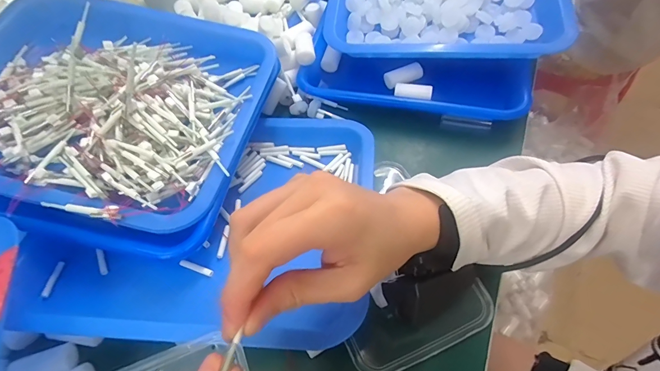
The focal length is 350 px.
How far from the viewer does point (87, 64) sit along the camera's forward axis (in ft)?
1.057

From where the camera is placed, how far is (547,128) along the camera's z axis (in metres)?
0.878

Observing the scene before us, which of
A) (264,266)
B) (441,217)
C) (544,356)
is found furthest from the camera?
(544,356)

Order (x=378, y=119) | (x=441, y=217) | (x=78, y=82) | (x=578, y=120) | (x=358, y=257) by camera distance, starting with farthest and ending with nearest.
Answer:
(x=578, y=120) > (x=378, y=119) > (x=78, y=82) > (x=441, y=217) > (x=358, y=257)

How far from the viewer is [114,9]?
1.209 ft

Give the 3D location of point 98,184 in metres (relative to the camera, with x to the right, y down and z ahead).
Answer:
(-0.183, 0.000, 0.280)

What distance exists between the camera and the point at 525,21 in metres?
0.392

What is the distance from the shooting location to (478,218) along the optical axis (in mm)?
211

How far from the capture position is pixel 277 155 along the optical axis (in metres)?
0.360

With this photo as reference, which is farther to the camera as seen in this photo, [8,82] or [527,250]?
[8,82]

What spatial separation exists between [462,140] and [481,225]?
0.587 ft

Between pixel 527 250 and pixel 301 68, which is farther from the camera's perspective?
pixel 301 68

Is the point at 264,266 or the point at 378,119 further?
the point at 378,119

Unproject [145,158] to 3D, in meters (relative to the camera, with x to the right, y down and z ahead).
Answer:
(-0.148, -0.021, 0.282)

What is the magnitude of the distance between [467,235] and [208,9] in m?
0.370

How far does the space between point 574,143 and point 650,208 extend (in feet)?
2.682

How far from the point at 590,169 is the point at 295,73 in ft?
0.992

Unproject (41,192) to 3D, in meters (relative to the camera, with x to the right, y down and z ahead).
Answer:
(-0.221, 0.006, 0.271)

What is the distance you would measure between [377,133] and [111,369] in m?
0.317

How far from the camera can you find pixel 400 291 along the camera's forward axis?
23.3 centimetres

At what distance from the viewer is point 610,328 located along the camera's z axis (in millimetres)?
848

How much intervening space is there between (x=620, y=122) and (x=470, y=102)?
4.539ft

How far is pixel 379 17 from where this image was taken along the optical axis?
0.412 meters
